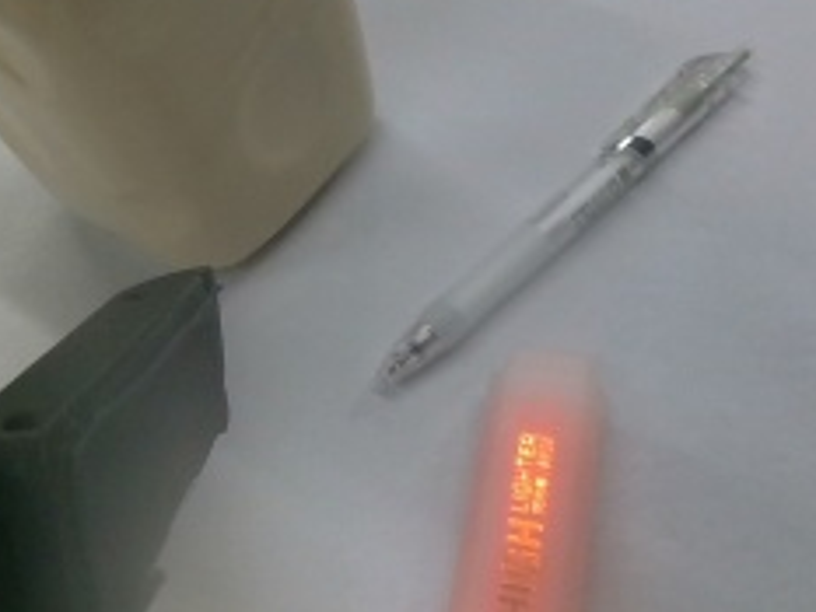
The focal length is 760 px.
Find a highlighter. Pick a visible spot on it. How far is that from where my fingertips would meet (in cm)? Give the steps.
Where the fingertips would meet: pixel (524, 313), depth ≈ 11.2 cm
Highlighter: pixel (530, 522), depth ≈ 14.7 cm
Ahead = object depth − fingertip depth = 14.7 − 11.2 = 3.5 cm
Right of the fingertips ≈ 0.4 cm
Down from the fingertips ≈ 4.3 cm
Straight-line distance = √(ahead² + right² + down²) = √(3.5² + 0.4² + 4.3²) = 5.6 cm
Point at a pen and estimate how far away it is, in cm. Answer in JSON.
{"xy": [681, 106], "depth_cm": 21.7}
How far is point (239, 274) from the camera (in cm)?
20.6
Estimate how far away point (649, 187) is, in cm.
21.0
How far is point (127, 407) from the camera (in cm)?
7.3
